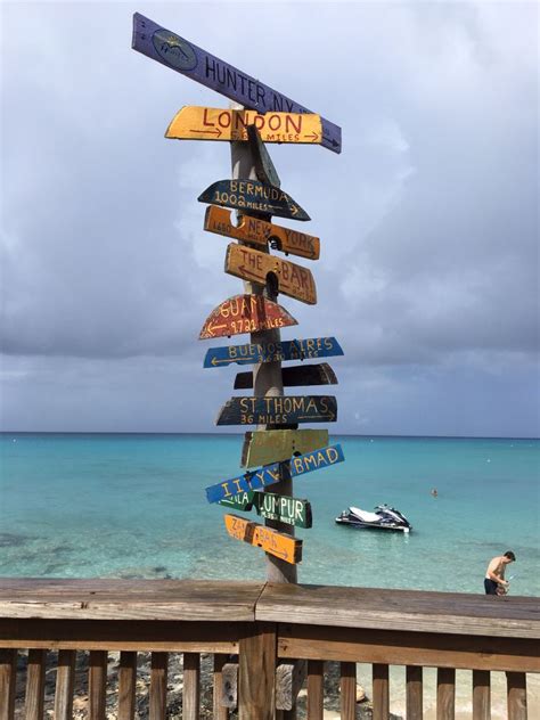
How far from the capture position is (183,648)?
7.80 feet

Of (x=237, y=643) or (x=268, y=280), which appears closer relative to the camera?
(x=237, y=643)

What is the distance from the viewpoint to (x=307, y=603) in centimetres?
236

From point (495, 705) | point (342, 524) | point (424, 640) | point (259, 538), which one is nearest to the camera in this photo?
point (424, 640)

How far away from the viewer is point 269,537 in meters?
2.93

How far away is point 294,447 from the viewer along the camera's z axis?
10.3 ft

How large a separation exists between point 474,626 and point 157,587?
4.82 feet

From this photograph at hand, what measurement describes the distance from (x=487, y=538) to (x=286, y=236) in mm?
26005

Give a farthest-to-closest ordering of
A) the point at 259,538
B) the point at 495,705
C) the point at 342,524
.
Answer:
the point at 342,524, the point at 495,705, the point at 259,538

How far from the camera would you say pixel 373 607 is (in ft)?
7.52

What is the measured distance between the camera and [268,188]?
3510 millimetres

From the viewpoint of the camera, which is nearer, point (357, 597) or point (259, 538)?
point (357, 597)

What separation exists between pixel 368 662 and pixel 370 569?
1693 centimetres

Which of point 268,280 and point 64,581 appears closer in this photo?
point 64,581

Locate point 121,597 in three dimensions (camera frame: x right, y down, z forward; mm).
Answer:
(-681, 1088, 2385)

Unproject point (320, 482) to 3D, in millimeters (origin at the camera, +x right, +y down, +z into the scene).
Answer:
(5973, 14429, 61312)

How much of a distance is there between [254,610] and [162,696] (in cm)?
67

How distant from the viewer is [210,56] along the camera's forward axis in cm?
351

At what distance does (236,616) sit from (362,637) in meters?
0.57

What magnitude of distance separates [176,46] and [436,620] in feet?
11.8

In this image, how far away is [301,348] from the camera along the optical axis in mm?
3268

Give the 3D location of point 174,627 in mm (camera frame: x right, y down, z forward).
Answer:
(-437, 1227, 2391)

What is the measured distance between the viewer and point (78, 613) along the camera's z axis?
232 cm
